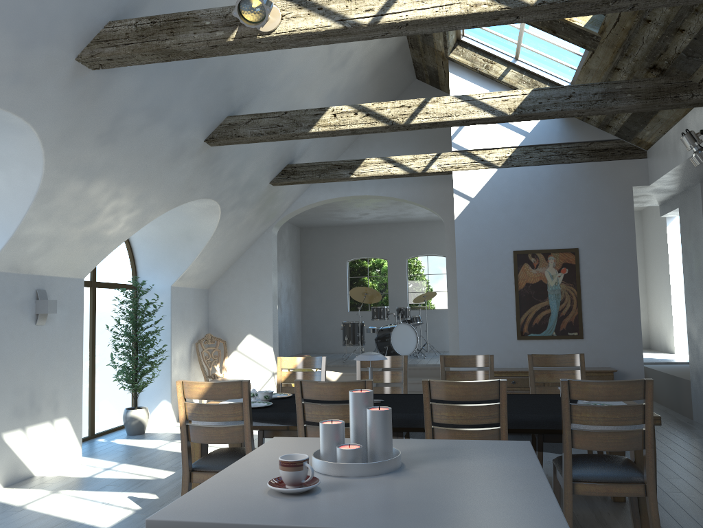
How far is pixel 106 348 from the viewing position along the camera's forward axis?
7.54 m

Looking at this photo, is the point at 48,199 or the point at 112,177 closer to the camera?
the point at 48,199

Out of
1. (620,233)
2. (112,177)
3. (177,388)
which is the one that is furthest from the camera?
(620,233)

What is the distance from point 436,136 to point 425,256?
545cm

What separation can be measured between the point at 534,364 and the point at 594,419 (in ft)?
6.47

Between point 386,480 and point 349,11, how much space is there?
2849 millimetres

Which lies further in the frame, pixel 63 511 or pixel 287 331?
pixel 287 331

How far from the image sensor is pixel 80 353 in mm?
6194

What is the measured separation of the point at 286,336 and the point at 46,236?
8127mm

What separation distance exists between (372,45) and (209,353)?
482cm

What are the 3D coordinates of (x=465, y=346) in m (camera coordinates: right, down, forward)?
(1.35, 0.98, 7.24)

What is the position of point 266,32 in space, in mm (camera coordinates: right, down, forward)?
(-524, -1428, 3763)

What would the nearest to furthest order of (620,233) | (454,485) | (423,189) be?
(454,485), (620,233), (423,189)

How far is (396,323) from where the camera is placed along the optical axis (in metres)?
11.6

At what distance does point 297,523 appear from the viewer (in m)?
1.47

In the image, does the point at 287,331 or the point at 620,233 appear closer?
the point at 620,233

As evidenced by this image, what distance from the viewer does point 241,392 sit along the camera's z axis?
3631mm

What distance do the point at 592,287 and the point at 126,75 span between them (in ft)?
17.6

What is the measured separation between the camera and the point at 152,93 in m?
4.85

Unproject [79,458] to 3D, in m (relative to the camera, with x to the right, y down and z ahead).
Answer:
(-2.73, 1.95, 6.11)

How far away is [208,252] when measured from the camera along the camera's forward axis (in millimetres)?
8174

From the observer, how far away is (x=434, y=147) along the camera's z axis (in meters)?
8.78

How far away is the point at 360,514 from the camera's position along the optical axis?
60.2 inches
